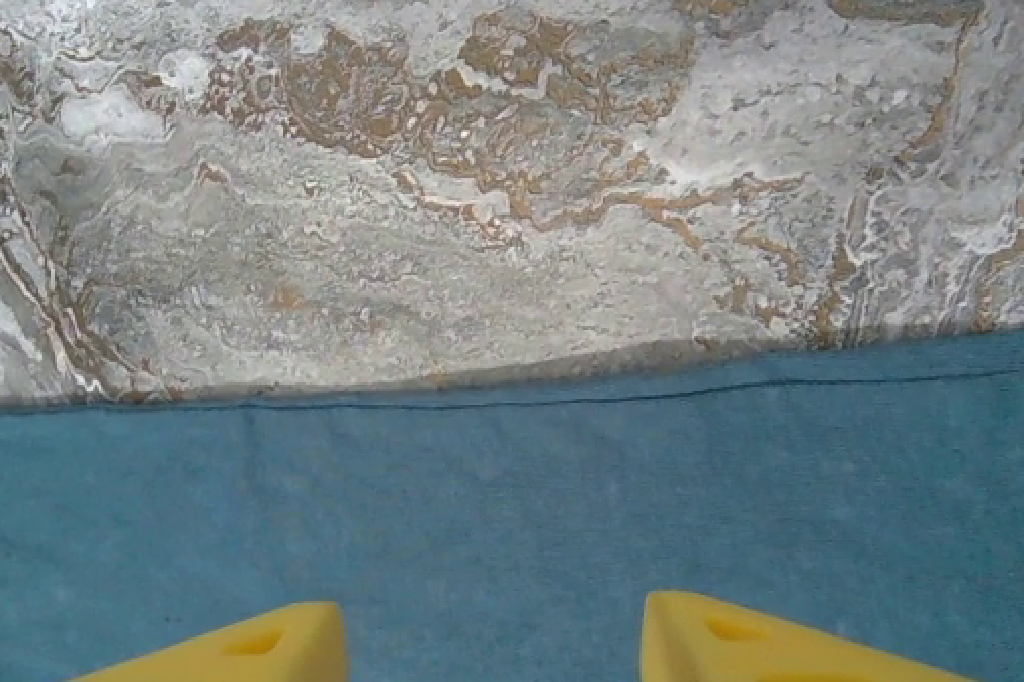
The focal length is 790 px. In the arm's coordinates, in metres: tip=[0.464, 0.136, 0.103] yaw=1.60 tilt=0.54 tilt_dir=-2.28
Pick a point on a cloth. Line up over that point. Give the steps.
Cloth: pixel (919, 500)
Spot straight below the gripper: (651, 466)
Offset right in the picture ~ 0.051 m
Offset up in the picture ~ -0.002 m
Picture right, in the arm's axes = (cos(yaw), sin(yaw)) = (cos(1.60), sin(1.60)) = (-0.029, 1.000)
Picture up, in the arm's axes = (-sin(yaw), cos(yaw)) = (-1.000, -0.029)
Move = offset right * picture right + offset up * picture up = 0.051 * (-0.029, 1.000) + (-0.002) * (-1.000, -0.029) = (0.001, 0.051) m
Target = tip + move = (0.464, 0.136) + (0.001, 0.051) = (0.465, 0.187) m
Length of the move = sqrt(0.001**2 + 0.051**2) = 0.051 m
Already lined up (within 0.02 m)? 0.051 >= 0.02, so no
